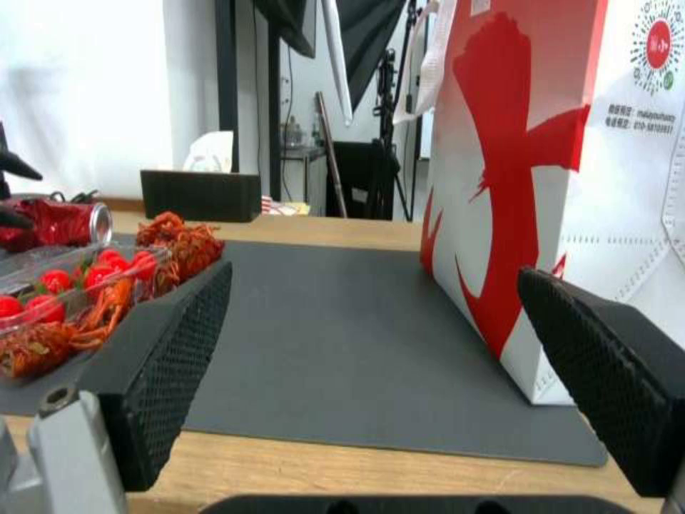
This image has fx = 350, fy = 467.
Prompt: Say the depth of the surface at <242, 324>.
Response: 355 mm

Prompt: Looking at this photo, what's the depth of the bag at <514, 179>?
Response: 264 mm

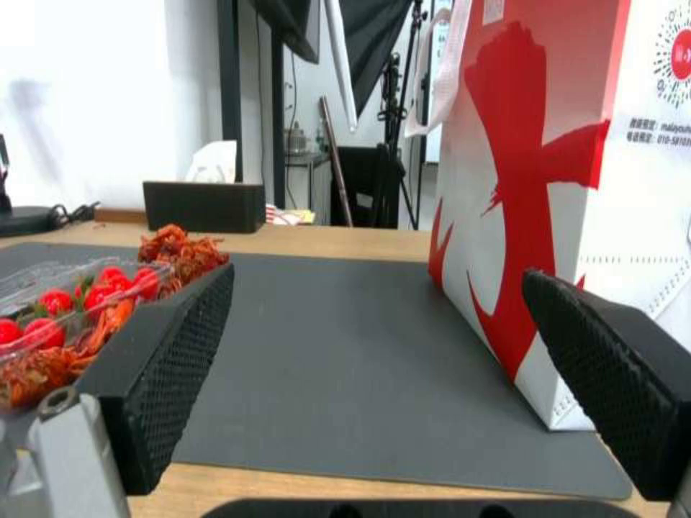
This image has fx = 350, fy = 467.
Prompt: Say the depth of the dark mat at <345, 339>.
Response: 357 mm

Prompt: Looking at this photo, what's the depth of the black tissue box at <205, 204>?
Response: 727 mm

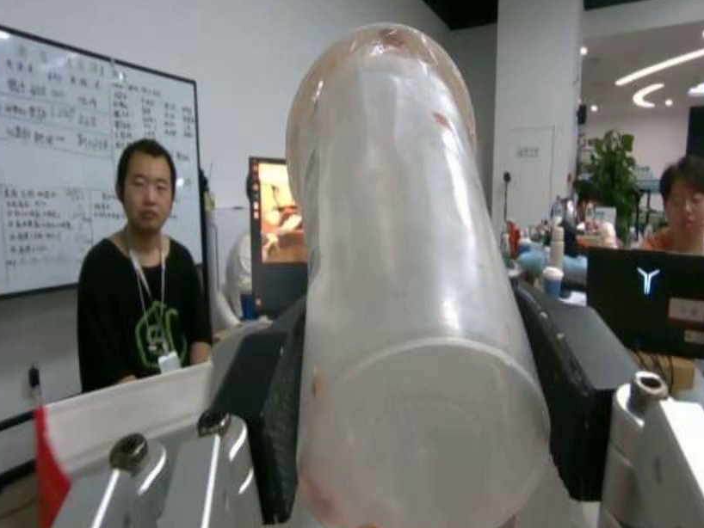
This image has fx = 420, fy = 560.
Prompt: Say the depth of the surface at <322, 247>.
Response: 114 mm

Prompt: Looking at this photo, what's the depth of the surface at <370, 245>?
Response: 103 mm

